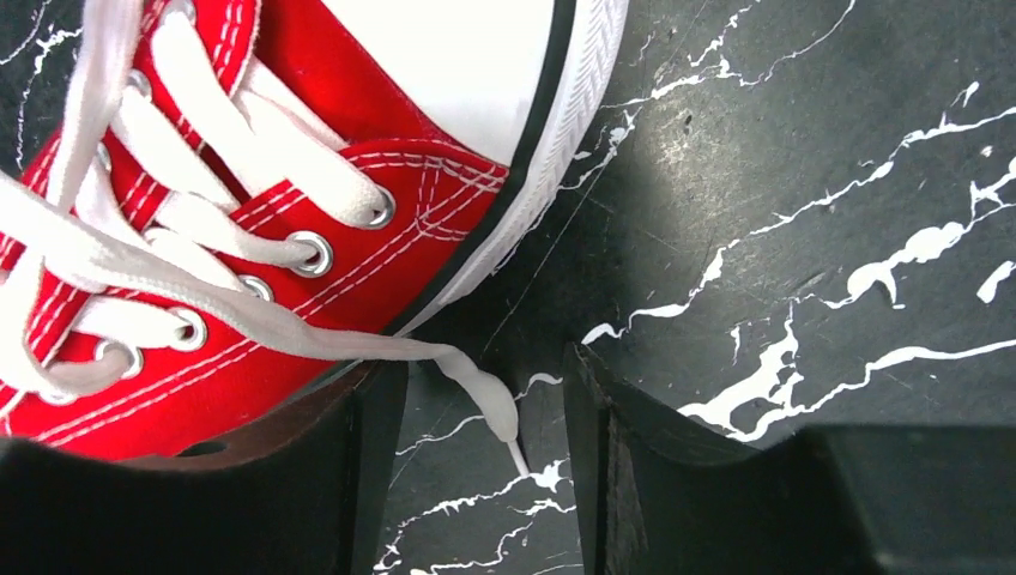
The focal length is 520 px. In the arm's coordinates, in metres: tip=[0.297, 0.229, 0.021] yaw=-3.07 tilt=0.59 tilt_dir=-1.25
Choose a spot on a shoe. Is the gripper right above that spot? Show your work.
Shoe: at (395, 191)
Where the gripper would land: (486, 344)
Error right in the picture ≈ -0.008 m
Error up in the picture ≈ 0.051 m
Picture right, in the arm's axes = (cos(yaw), sin(yaw)) = (cos(-3.07), sin(-3.07)) = (-0.997, -0.072)
Picture up, in the arm's axes = (-sin(yaw), cos(yaw)) = (0.072, -0.997)
Move = error right · picture right + error up · picture up = -0.008 · (-0.997, -0.072) + 0.051 · (0.072, -0.997) = (0.012, -0.050) m
New position = tip + move = (0.297, 0.229) + (0.012, -0.050) = (0.309, 0.179) m
Length of the move = √(0.012² + (-0.050)²) = 0.051 m
Lined up (within 0.02 m)? 0.051 ≥ 0.02, so no
